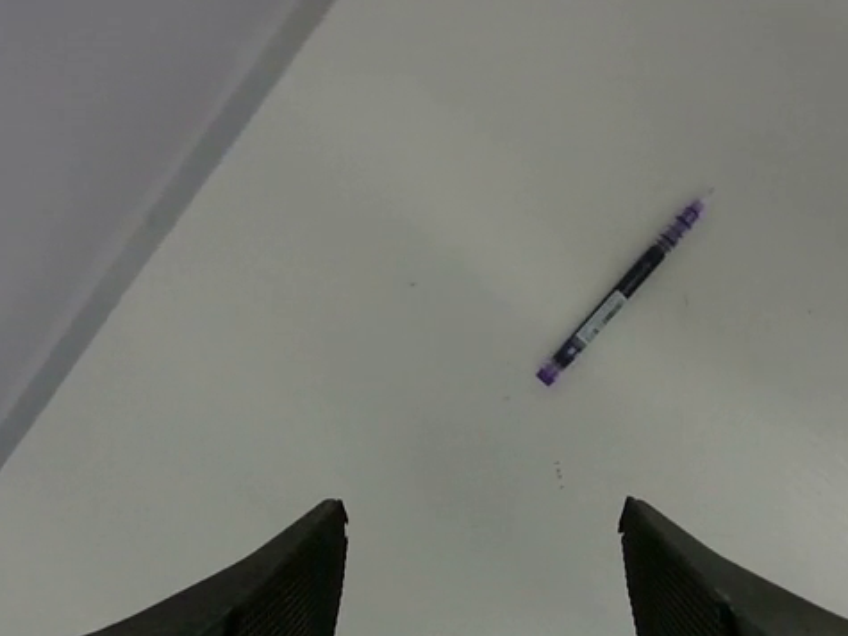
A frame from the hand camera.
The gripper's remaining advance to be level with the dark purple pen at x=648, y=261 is 8 inches.
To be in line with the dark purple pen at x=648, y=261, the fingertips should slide 3 inches right.
